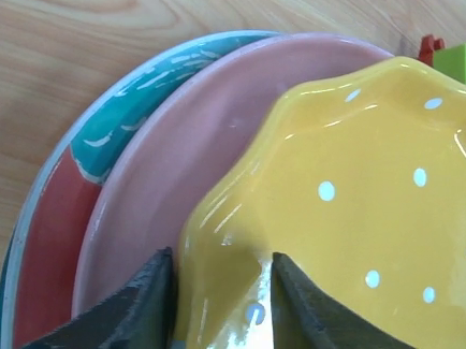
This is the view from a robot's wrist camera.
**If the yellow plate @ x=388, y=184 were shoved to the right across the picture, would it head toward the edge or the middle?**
the edge

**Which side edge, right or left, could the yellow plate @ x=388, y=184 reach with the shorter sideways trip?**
right

